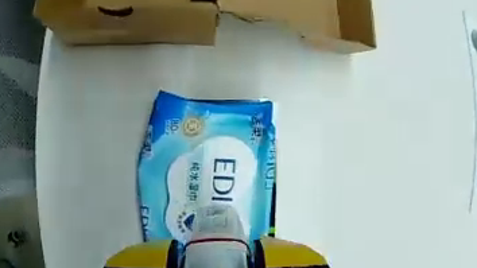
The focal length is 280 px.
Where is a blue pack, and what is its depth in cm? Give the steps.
Position in the image: (206, 154)
Endpoints: (139, 164), (273, 176)
Apparent size = sqrt((273 - 139)^2 + (176 - 164)^2) = 135 px
Physical size ≈ 11.5 cm
Depth = focal length * physical size / apparent size = 280 * 11.5 / 135 = 23.9 cm
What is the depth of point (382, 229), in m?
0.266
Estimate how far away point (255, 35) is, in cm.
28.0
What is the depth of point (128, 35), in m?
0.248
